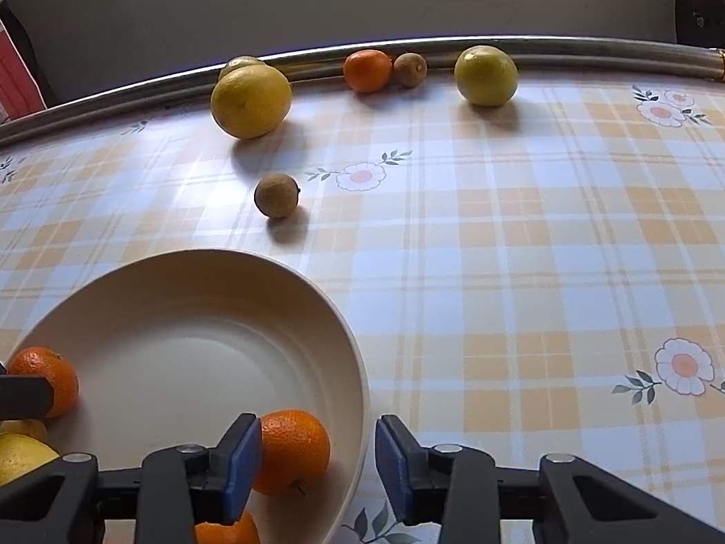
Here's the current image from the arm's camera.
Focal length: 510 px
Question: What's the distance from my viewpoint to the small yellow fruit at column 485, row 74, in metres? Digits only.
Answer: 0.323

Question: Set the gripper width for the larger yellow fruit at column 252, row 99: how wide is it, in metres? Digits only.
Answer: 0.061

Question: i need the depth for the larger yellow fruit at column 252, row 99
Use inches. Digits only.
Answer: 13.5

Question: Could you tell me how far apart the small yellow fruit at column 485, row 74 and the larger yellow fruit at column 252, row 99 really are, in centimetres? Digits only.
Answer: 16.6

